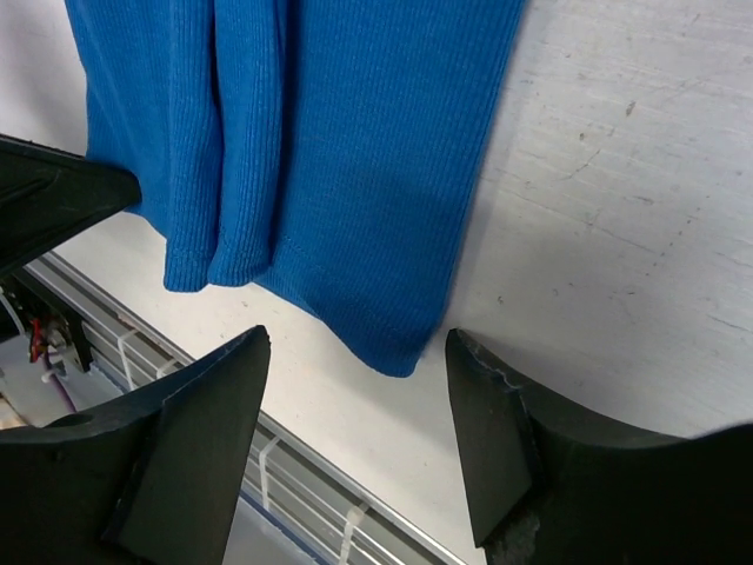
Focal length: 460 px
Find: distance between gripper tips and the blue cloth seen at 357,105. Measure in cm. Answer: 7.1 cm
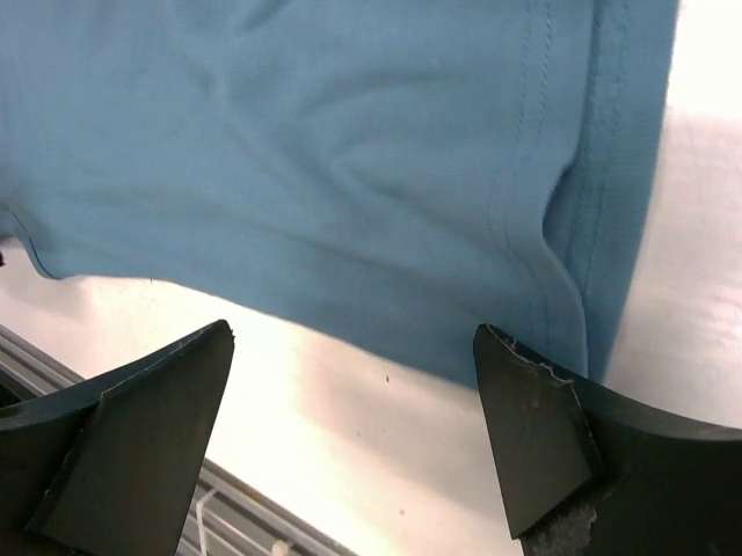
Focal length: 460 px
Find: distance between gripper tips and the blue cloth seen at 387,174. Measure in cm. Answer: 5.6 cm
